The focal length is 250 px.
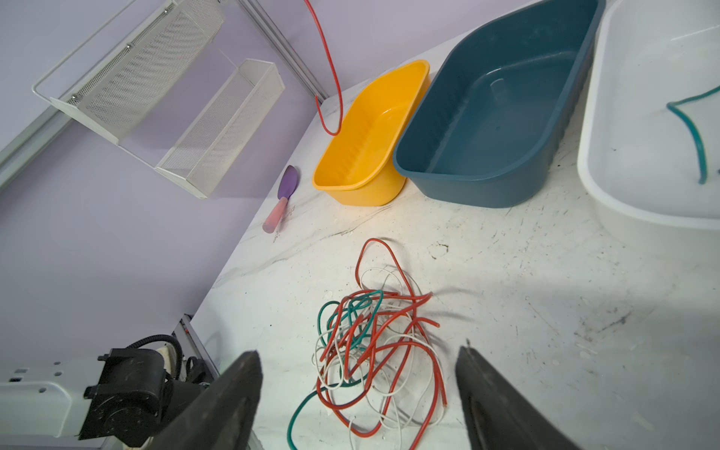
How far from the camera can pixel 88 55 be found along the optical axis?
0.490 meters

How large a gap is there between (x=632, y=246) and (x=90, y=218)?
0.806 metres

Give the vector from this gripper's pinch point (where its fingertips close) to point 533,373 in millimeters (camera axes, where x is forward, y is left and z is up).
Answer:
(90, -131, -56)

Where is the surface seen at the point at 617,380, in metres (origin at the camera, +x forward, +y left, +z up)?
(0.159, -0.165, -0.096)

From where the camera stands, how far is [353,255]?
0.367 m

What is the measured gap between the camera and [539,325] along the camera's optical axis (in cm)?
19.6

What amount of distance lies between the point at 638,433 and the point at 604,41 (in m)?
0.268

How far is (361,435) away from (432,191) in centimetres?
23.8

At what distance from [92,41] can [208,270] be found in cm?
50.4

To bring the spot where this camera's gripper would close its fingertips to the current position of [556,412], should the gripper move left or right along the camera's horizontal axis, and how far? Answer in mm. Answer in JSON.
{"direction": "right", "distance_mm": 135}

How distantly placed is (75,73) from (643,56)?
2.797 ft

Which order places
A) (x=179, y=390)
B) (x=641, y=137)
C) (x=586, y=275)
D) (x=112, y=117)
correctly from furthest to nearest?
(x=112, y=117) > (x=179, y=390) > (x=641, y=137) > (x=586, y=275)

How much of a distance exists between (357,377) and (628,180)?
295mm

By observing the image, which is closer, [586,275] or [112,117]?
[586,275]

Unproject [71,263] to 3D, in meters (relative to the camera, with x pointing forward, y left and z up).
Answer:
(0.497, 0.560, -0.085)

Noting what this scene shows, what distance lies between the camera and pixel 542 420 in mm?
61

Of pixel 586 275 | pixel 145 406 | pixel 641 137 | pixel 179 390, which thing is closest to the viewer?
pixel 586 275

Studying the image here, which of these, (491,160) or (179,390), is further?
(179,390)

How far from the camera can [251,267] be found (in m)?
0.544

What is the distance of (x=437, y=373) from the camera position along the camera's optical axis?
0.219 metres

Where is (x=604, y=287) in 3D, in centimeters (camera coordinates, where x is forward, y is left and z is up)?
(18.5, -18.3, -4.8)

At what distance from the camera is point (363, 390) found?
232 mm

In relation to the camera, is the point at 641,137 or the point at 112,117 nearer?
the point at 641,137

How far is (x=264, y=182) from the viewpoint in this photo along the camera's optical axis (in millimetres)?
755

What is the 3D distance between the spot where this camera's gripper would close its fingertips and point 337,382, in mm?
220

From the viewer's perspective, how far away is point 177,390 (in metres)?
0.340

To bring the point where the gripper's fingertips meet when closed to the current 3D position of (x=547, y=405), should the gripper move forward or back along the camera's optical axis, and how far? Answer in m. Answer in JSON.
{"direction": "forward", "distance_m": 0.078}
